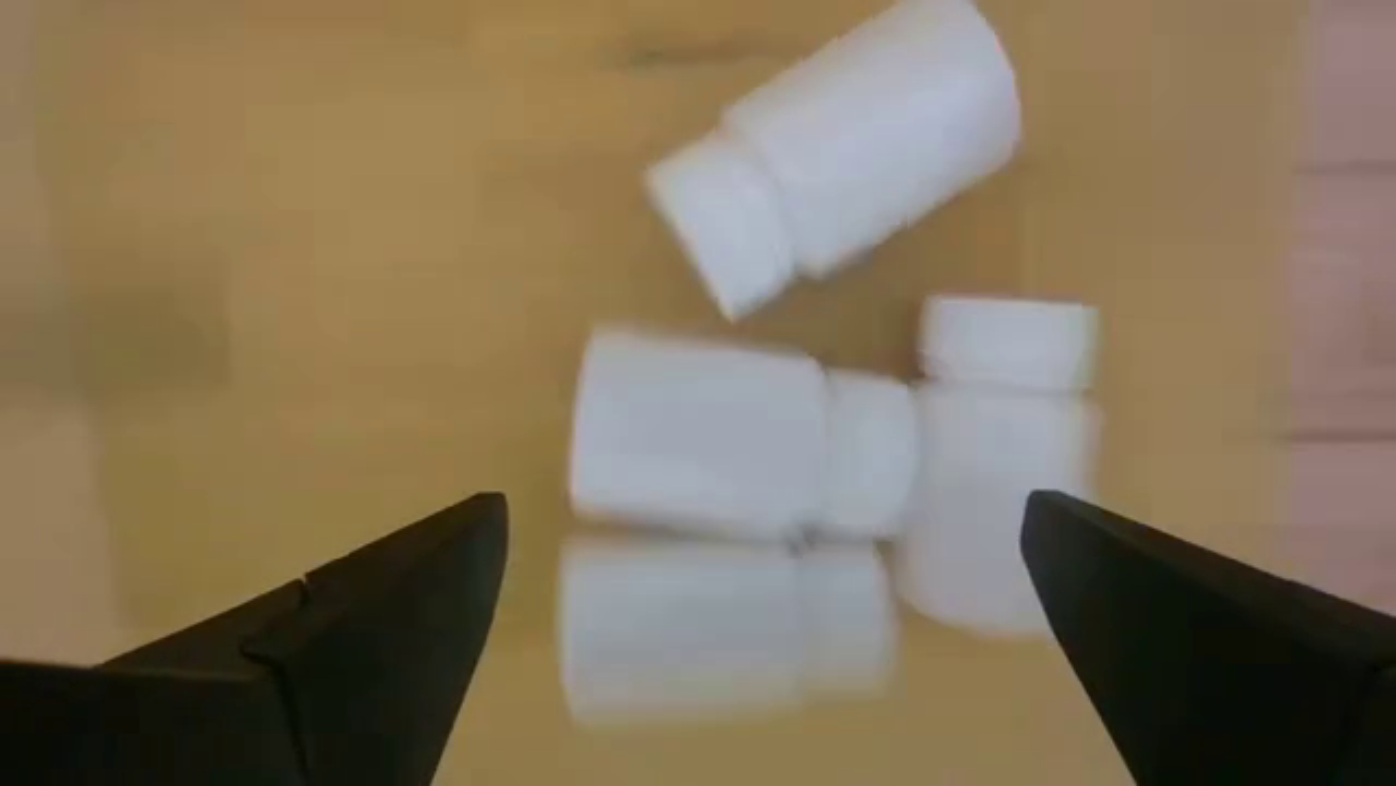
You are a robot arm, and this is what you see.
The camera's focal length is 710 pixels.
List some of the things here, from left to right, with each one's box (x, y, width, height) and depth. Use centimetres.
- white plastic bottle: [558, 539, 338, 186], 14.7 cm
- white plastic bottle: [569, 330, 351, 211], 14.1 cm
- white plastic bottle: [648, 0, 373, 319], 12.7 cm
- white plastic bottle: [896, 297, 203, 338], 14.3 cm

